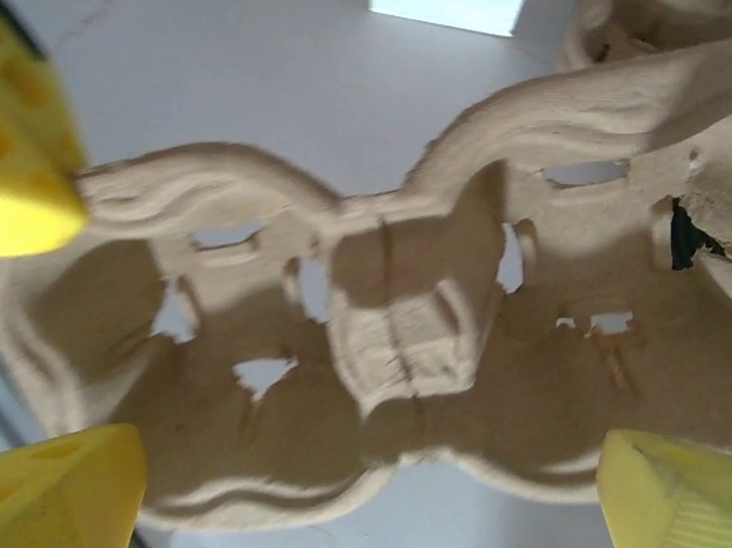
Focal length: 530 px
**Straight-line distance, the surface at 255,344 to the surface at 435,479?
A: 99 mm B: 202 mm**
B

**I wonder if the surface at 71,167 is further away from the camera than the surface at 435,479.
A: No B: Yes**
A

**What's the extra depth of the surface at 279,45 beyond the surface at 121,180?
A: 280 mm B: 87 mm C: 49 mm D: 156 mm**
A

